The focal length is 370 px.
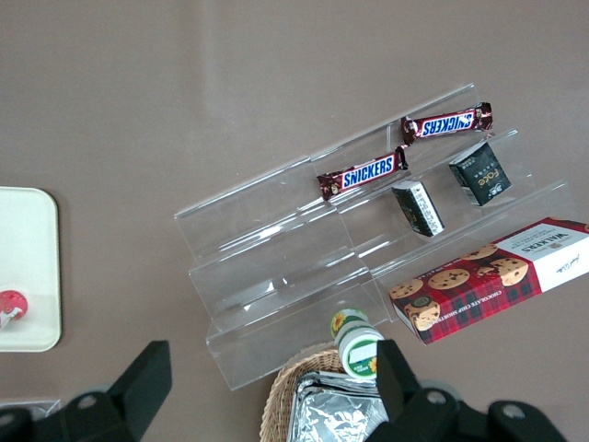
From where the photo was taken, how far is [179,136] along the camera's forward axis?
1.826ft

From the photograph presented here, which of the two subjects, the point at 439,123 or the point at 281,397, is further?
the point at 281,397

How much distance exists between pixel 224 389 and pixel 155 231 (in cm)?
28.6

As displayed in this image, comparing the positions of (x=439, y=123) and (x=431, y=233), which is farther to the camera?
(x=439, y=123)

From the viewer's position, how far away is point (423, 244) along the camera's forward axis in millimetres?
578

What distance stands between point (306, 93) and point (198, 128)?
0.573 ft

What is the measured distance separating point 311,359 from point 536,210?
0.43m

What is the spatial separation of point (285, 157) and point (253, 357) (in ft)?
0.98

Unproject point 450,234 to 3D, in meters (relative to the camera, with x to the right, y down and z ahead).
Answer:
(0.232, 0.025, 0.566)

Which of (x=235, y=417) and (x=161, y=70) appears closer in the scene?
(x=161, y=70)

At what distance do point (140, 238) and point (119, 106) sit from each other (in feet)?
0.66

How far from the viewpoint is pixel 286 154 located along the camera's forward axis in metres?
0.57

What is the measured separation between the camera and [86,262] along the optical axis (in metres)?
0.57

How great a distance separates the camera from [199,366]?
0.60m

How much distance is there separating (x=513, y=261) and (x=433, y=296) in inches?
3.66

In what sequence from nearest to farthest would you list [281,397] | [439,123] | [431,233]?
[431,233] → [439,123] → [281,397]

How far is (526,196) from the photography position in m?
0.56

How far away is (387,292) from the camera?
20.45 inches

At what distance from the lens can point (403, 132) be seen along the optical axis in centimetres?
55.4

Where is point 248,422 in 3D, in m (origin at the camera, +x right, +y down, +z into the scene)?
(-0.087, 0.342, 0.616)

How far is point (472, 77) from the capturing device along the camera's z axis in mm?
575

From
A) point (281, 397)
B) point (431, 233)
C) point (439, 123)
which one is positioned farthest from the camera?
point (281, 397)

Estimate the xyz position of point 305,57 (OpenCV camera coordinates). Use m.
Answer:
(0.007, -0.243, 0.554)
